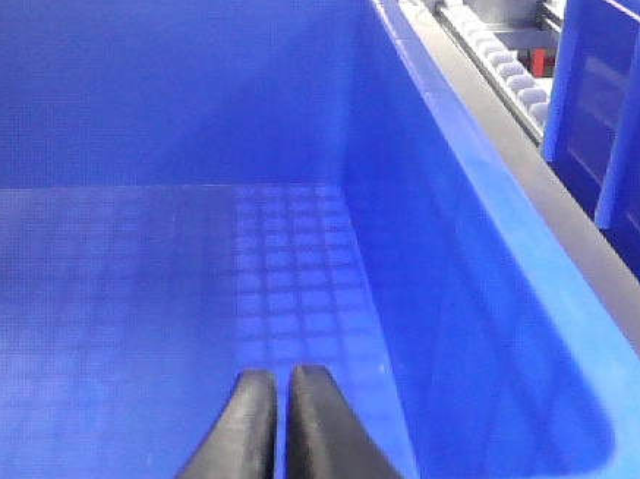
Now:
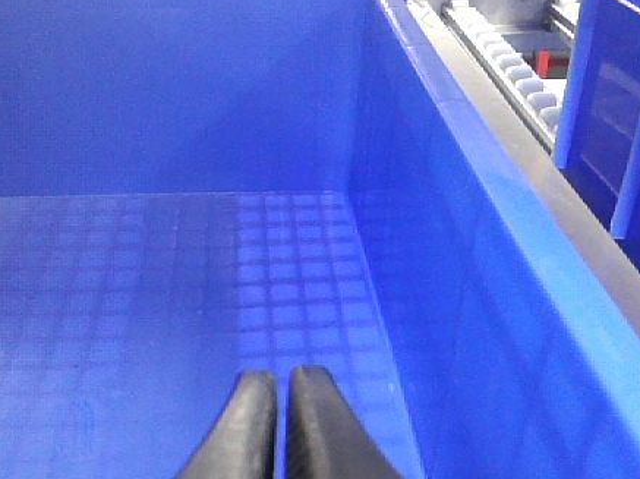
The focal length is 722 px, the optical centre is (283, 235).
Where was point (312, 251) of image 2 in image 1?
[307, 241]
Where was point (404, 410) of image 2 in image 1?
[394, 390]
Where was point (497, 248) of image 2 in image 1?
[475, 226]
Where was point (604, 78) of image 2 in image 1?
[592, 74]
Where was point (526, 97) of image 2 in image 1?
[517, 93]
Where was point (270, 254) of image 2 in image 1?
[266, 244]
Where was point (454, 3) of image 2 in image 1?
[448, 2]
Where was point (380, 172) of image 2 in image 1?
[371, 162]
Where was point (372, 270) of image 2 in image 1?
[365, 259]
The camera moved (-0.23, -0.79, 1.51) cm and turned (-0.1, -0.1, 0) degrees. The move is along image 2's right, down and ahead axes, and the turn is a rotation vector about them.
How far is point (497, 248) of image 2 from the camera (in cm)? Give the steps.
Same point in image 1: (475, 226)
Lens distortion: small
With the camera's turn undone = (475, 226) rotated by (0.1, 0.1, 0) degrees = (476, 225)
Parallax in y = 225 - 248 = -23 px
Pixels from centre = 225 - 235 = -10 px
Depth = (focal length × move down - pixels from centre × move ahead) / parallax = (722 × (-0.79) - (-10) × 1.51) / (-23) = (-570.38 - (-15.1)) / (-23) = -555.28 / (-23) = 24.1 cm
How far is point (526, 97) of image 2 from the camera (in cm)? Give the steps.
Same point in image 1: (517, 93)
Lens distortion: small
With the camera's turn undone = (517, 93) rotated by (0.1, 0.1, 0) degrees = (518, 92)
Parallax in x = 518 - 526 = -8 px, too small to triangulate
Depth by eye ≈ 74.2 cm
